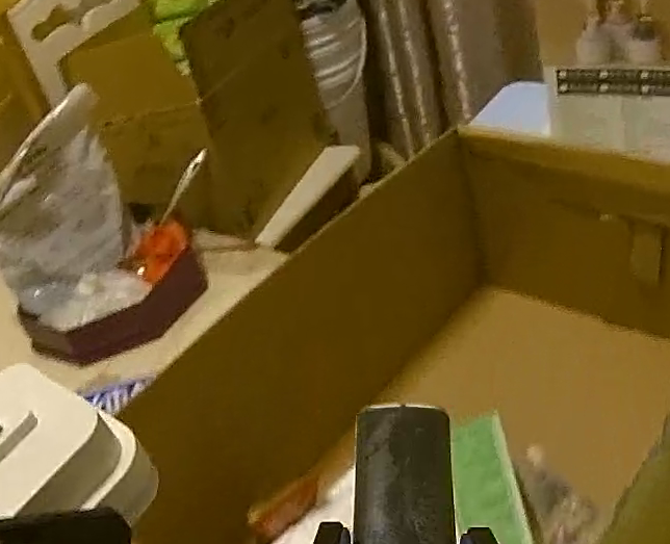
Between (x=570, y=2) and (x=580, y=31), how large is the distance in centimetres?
2.7

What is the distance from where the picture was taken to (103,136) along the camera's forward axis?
1.284 m

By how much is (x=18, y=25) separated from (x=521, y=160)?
3.849ft

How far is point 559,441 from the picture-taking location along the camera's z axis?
429 millimetres

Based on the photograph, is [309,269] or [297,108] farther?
[297,108]

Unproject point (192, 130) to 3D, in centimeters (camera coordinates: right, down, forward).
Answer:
(-22.8, -22.8, 122.5)

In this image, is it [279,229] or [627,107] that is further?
[279,229]

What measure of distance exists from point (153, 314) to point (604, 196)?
78.3cm

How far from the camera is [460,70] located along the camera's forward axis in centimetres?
173.6

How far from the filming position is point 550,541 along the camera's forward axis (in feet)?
1.144

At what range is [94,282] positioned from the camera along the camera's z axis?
3.602ft

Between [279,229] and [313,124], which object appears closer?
[279,229]

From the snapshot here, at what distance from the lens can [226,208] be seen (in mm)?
1298

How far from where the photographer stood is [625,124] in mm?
636

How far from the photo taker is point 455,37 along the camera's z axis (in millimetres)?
1697

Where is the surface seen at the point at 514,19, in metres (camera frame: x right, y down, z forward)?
(0.389, -0.572, 1.649)

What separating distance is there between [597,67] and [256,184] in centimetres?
83.0

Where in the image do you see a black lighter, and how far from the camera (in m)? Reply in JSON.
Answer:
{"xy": [403, 524], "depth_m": 0.125}
